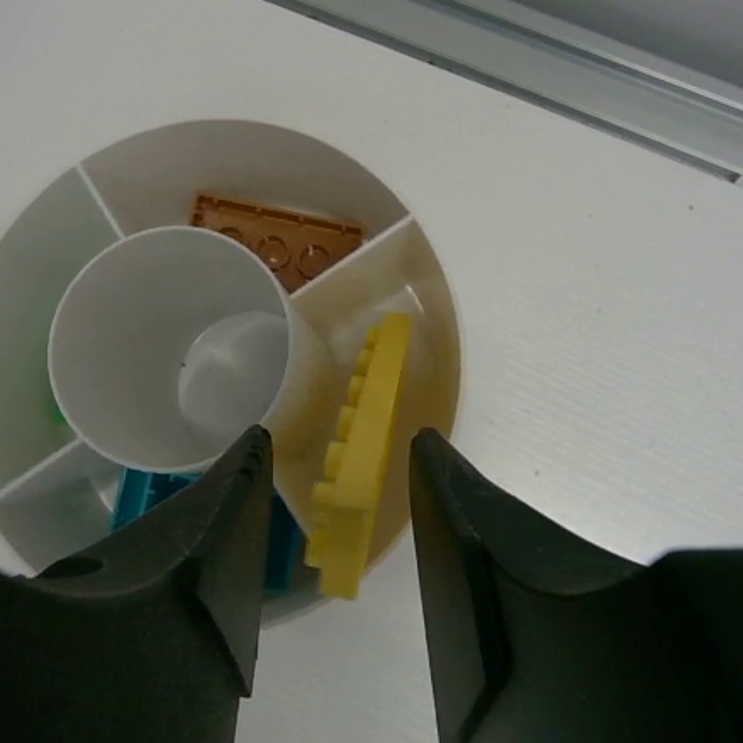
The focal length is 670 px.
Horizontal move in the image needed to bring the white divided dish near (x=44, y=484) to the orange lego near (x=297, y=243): right.
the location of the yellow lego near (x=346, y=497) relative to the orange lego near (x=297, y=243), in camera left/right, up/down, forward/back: 0.7 inches to the right, 2.7 inches down and 3.5 inches back
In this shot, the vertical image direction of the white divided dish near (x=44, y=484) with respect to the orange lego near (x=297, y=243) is down.
